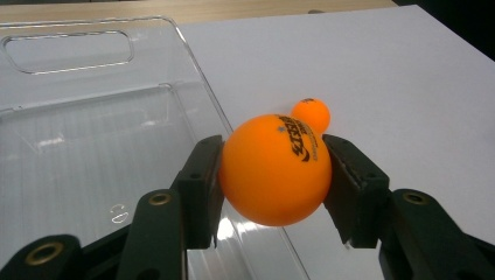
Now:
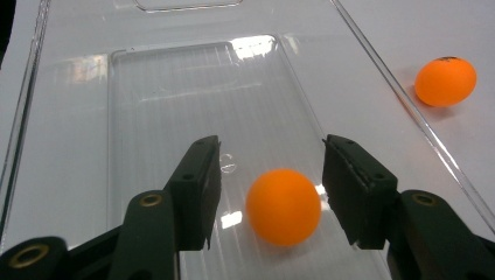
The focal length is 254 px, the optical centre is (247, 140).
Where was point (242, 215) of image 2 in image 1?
hidden
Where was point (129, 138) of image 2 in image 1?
[13, 200]
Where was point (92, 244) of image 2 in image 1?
on the gripper
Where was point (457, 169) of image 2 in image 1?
hidden
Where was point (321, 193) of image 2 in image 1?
hidden
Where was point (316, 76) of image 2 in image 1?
[210, 118]
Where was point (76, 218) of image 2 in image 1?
out of view
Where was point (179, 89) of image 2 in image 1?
[73, 142]
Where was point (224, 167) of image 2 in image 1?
[116, 217]
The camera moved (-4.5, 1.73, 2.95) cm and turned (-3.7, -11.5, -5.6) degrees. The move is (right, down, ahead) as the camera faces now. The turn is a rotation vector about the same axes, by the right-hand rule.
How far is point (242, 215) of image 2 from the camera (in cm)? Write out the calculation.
Match in image 1: hidden, so can't triangulate
Estimated depth ≈ 16.1 cm
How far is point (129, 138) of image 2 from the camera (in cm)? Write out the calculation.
Match in image 1: (13, 200)
Lens distortion: small
With the camera's turn undone = (13, 200) rotated by (3.7, 11.5, 5.6) degrees = (92, 158)
Parallax in x = 92 - 129 = -37 px
Pixels from centre = 92 - 247 = -155 px
Depth = (focal length · move right - pixels from centre · move ahead) / parallax = (254 · (-4.5) - (-155) · 2.95) / (-37) = (-1143 - (-457.25)) / (-37) = -685.75 / (-37) = 18.5 cm
